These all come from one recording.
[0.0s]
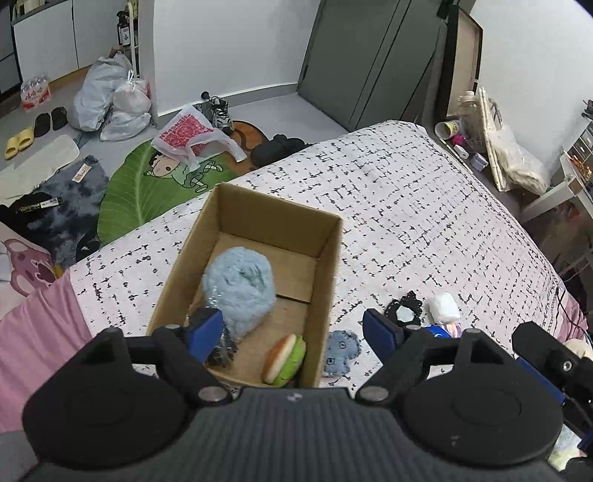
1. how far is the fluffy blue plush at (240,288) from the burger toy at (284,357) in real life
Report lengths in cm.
8.2 centimetres.
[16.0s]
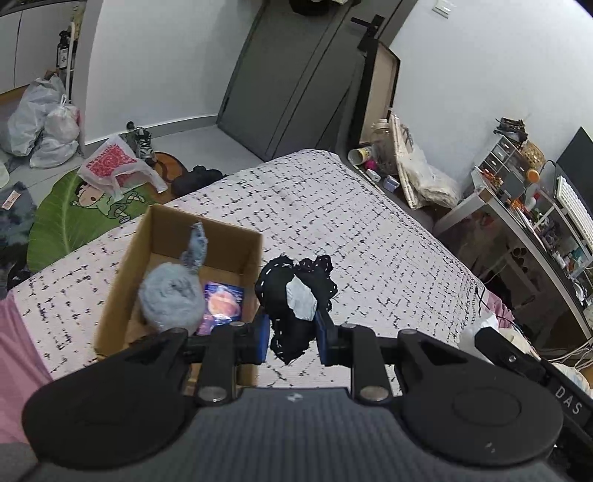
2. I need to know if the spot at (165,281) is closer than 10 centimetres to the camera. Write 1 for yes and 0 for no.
0
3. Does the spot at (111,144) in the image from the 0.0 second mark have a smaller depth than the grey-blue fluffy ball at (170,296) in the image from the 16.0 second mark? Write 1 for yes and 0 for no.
0
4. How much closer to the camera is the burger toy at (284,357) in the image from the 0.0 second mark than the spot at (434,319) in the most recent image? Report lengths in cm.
23.9 centimetres.
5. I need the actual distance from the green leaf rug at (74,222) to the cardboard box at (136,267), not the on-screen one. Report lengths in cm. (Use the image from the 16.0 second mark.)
77.9 centimetres.
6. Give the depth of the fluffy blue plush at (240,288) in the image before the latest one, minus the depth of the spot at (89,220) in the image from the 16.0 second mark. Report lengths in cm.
-52.8 centimetres.
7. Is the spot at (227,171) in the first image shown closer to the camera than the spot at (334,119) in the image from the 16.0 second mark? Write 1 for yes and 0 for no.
1
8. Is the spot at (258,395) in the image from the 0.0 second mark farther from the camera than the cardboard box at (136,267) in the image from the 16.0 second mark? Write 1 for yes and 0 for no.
0
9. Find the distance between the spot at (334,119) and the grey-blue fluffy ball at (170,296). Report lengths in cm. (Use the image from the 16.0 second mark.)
122.2 centimetres.
